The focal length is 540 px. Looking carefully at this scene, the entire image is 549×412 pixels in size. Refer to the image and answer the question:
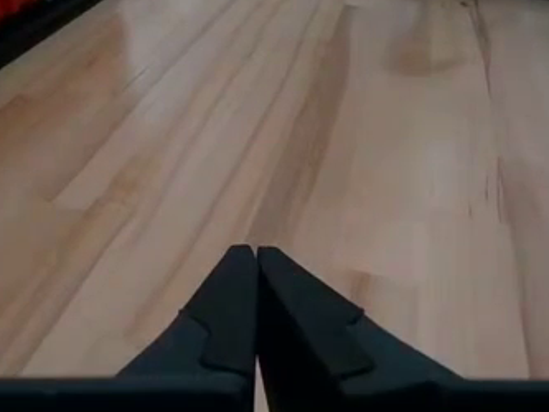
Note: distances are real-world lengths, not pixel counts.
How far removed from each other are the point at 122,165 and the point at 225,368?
28.1 cm

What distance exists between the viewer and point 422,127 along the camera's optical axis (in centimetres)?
39.2

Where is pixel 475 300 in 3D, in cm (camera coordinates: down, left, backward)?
(4.6, -9.7, -27.4)

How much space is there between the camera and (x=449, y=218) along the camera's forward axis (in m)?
0.32

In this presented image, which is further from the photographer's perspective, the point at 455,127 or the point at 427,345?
the point at 455,127

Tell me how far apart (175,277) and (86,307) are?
4.5 cm

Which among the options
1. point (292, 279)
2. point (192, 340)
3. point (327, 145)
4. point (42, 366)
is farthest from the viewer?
point (327, 145)

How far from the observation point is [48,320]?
0.23 m

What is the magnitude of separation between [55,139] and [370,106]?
229mm

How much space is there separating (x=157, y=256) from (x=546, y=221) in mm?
223

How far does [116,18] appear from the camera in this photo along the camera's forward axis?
0.49 meters

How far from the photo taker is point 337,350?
0.222ft

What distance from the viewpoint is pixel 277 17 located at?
52.2 centimetres

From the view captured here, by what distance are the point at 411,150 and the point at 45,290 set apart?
0.25 meters

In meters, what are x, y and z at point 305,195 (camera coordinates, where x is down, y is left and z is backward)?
(-0.007, -0.018, -0.320)

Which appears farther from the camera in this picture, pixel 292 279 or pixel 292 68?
pixel 292 68

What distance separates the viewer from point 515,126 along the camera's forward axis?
406mm

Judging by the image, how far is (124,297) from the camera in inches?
9.82

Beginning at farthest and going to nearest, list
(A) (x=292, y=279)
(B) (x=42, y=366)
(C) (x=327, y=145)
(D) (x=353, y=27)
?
(D) (x=353, y=27)
(C) (x=327, y=145)
(B) (x=42, y=366)
(A) (x=292, y=279)

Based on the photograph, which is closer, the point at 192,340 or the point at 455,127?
the point at 192,340

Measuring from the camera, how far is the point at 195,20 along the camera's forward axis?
0.50 m

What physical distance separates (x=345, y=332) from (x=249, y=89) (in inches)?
13.91

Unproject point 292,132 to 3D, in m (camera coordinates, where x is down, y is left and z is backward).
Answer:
(-0.051, -0.012, -0.370)
